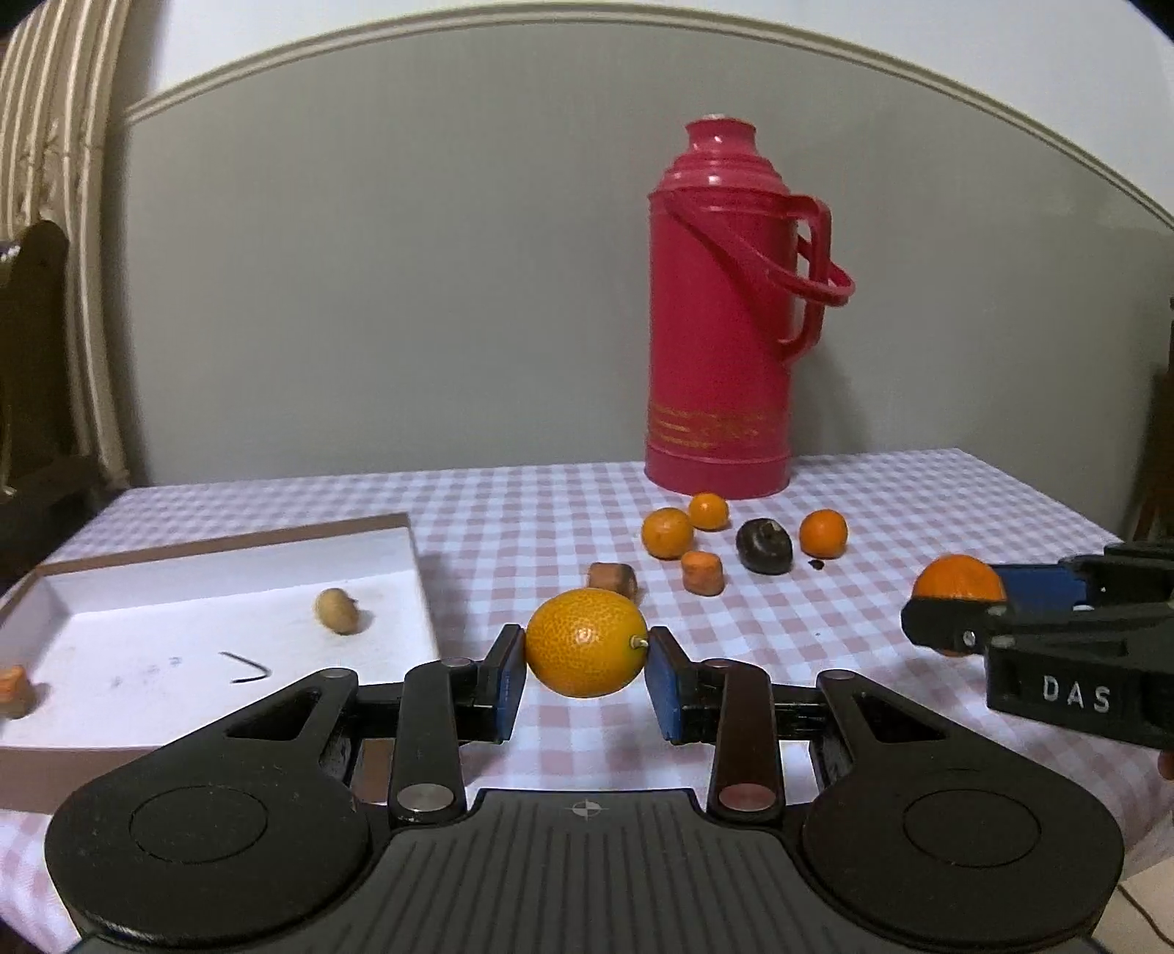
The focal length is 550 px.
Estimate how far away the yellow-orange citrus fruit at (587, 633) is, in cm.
15.0
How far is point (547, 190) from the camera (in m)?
0.529
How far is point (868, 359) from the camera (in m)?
0.619
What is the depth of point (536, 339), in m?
0.590
